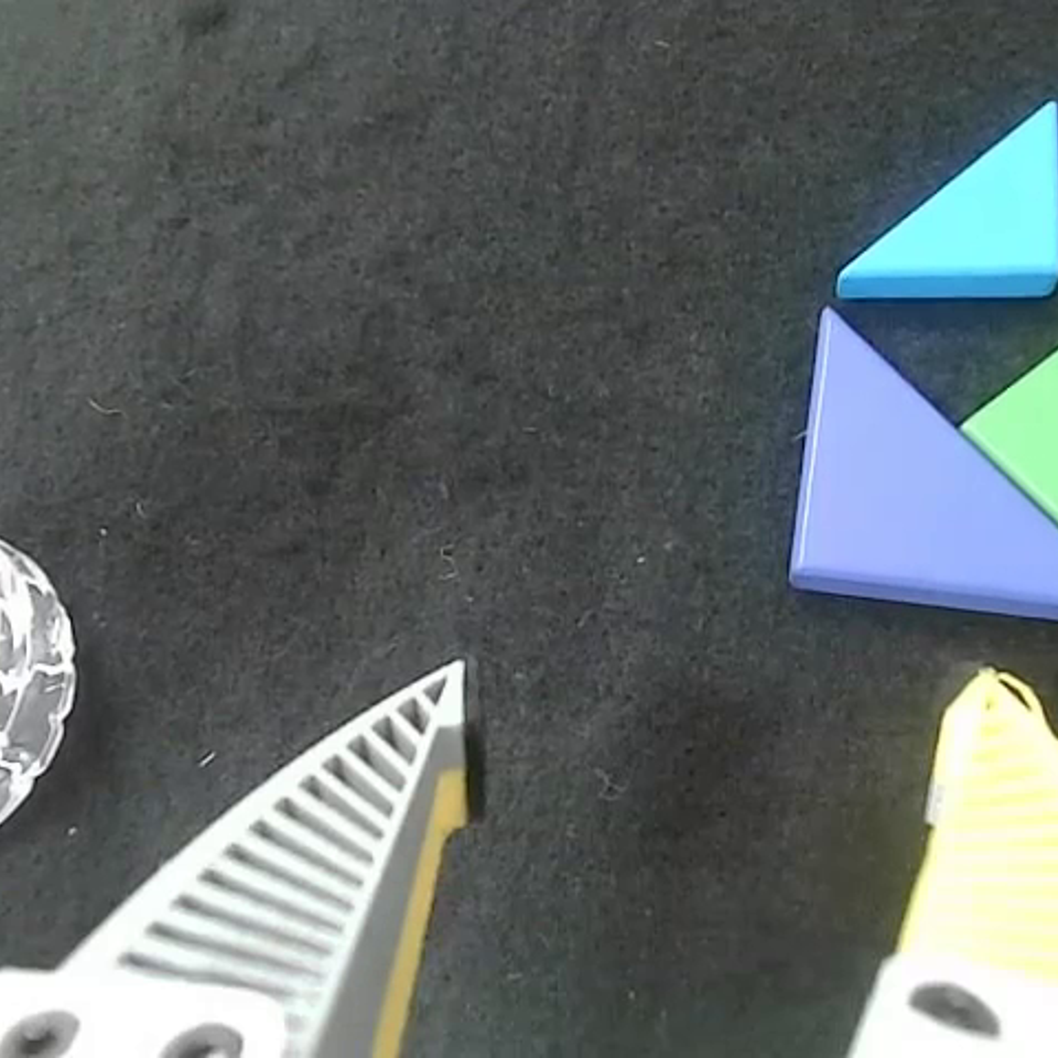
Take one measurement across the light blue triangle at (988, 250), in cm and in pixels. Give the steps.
Actual size ≈ 2.2 cm
Endpoints: (940, 190), (1025, 296)
Apparent size = √((1025 − 940)² + (296 − 190)²) = 136 px
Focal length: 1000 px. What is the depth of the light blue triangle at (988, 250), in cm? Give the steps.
Distance = focal length × actual size ÷ apparent size = 1000 × 2.2 ÷ 136 = 16.2 cm
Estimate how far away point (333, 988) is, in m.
0.08
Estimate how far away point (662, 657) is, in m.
0.16
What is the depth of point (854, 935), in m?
0.14
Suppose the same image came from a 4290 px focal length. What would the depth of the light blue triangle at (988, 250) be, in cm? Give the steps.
Distance = focal length × actual size ÷ apparent size = 4290 × 2.2 ÷ 136 = 69.4 cm
